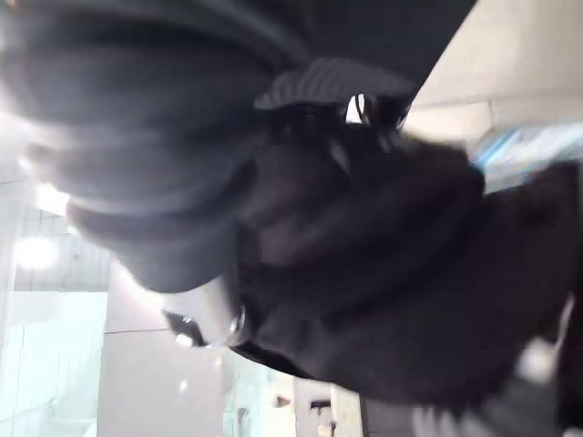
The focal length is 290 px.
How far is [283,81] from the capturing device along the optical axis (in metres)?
0.113

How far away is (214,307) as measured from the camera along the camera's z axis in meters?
0.162

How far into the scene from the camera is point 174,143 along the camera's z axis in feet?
0.235

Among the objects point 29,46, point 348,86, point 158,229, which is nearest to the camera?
point 29,46

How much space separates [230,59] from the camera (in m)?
0.065

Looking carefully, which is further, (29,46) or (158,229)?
(158,229)

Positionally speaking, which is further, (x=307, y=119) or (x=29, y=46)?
(x=307, y=119)

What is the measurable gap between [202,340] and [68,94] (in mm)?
156

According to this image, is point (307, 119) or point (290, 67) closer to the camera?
point (290, 67)

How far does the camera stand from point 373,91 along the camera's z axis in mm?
139

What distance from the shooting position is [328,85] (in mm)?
123

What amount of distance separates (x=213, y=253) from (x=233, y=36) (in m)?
0.067

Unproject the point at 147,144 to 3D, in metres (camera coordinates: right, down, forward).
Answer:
(-0.032, -0.021, 0.070)

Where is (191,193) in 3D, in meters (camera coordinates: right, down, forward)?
(-0.025, -0.011, 0.083)

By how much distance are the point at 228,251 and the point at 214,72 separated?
0.250 feet

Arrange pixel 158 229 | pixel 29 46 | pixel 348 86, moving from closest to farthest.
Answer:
pixel 29 46 < pixel 158 229 < pixel 348 86

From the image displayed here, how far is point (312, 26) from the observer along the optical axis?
0.098 metres

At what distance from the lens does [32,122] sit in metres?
0.065

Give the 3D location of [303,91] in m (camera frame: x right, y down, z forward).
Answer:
(0.011, -0.060, 0.122)

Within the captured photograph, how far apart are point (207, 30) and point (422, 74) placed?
0.108 meters

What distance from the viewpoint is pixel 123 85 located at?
0.059m

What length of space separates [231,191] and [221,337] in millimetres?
115
